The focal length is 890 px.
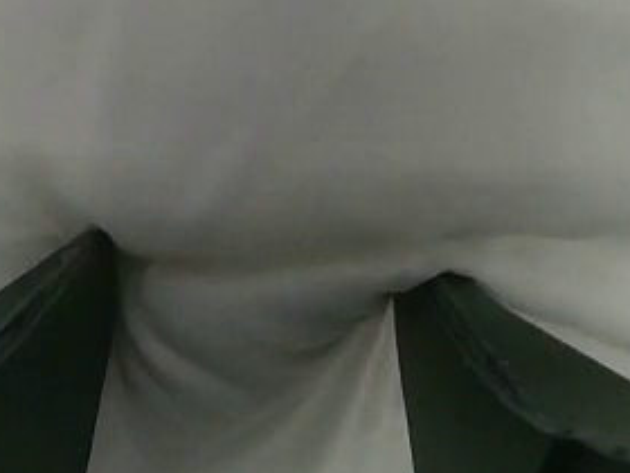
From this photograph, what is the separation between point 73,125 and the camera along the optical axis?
12.7 centimetres

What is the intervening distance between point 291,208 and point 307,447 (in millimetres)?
44

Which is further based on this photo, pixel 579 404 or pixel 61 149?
pixel 61 149

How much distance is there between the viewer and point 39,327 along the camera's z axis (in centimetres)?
10.3

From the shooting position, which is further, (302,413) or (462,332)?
(302,413)

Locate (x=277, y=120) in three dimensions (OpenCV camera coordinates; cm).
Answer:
(-0.5, -1.7, 12.6)

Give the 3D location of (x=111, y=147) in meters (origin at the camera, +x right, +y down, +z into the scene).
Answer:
(-0.030, -0.013, 0.128)

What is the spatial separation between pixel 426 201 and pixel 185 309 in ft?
0.13

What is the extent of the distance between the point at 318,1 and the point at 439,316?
0.05m

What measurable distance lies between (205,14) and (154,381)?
2.33 inches

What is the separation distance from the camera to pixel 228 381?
144 millimetres

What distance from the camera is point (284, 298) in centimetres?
13.9

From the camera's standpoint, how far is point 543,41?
0.407ft

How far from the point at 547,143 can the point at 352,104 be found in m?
0.03

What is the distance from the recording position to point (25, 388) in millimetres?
99

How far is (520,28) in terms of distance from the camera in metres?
0.12

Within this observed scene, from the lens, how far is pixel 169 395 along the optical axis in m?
0.14

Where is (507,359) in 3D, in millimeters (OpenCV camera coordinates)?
(20, 12, 93)

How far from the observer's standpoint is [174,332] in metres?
0.14

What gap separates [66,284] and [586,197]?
0.247 feet
